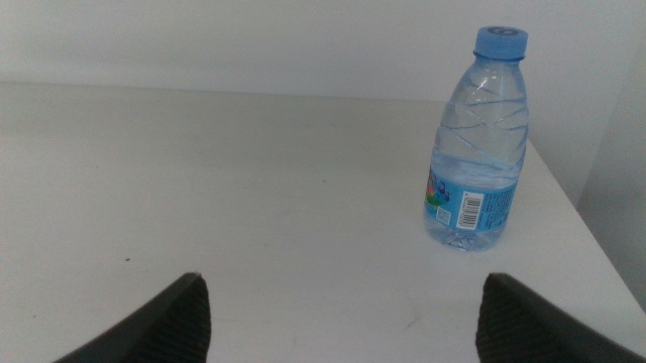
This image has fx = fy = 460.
Q: Suppose the image is rotated 180 degrees. Which of the blue cap at (x=501, y=41) or the bottle at (x=480, y=135) would end up nearer the top edge?
A: The bottle.
Q: After a quarter turn to the right, which edge would the bottle at (x=480, y=135) be closer to, the top or bottom?
A: Bottom.
Q: If only the right half of the picture were blacked out, would the blue cap at (x=501, y=41) be mostly blacked out too?
A: Yes.
